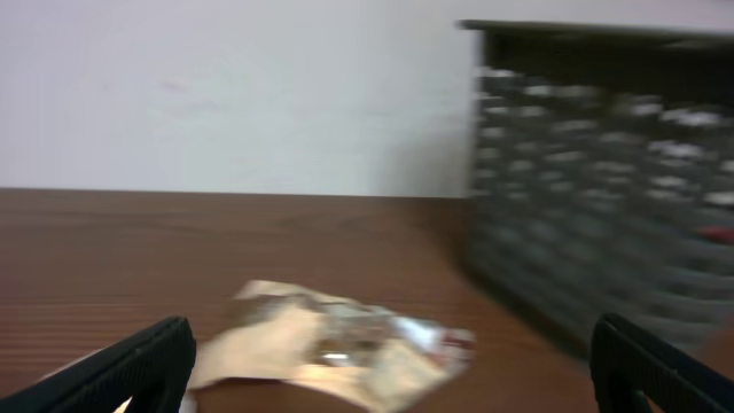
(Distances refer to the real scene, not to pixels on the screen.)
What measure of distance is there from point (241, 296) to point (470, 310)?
0.791 ft

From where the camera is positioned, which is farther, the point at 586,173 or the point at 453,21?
the point at 453,21

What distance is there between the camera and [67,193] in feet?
1.836

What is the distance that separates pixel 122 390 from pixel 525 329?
38.2cm

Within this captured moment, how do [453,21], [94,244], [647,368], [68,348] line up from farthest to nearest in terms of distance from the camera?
[453,21]
[94,244]
[68,348]
[647,368]

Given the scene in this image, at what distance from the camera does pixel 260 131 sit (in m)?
0.577

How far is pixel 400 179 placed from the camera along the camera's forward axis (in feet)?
2.112

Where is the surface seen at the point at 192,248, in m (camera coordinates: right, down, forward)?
(-0.219, 0.051, 0.458)

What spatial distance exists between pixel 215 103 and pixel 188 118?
4.7 centimetres

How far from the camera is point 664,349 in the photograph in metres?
0.070

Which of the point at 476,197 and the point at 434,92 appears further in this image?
the point at 434,92

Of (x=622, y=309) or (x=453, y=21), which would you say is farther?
(x=453, y=21)

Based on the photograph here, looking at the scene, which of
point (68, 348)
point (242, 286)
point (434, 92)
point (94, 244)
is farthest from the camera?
point (434, 92)

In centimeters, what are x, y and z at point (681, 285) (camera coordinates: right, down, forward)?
(21.2, 5.3, 25.0)

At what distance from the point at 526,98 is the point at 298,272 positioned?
29.7 cm

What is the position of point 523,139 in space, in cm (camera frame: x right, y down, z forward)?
(13.1, -5.8, 31.6)

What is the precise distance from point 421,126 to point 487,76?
0.909ft

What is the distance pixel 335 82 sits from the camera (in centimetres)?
55.8

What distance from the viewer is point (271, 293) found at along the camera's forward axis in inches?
14.81

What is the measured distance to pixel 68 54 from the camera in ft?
1.639

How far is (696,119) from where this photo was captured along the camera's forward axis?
0.213m

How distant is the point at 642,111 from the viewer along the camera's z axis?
23.5 cm
